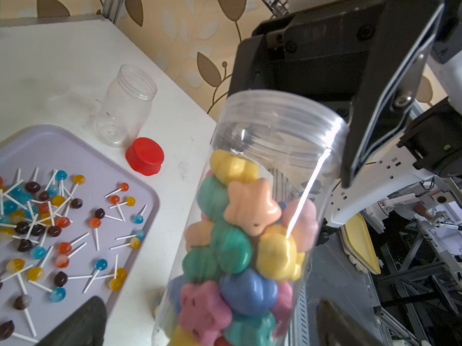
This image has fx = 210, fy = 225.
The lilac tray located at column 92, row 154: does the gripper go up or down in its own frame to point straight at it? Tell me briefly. The gripper should go down.
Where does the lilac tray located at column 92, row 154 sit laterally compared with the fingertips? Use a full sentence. The left/right displacement of the lilac tray located at column 92, row 154 relative to the tool tip is 20.8 centimetres to the left.
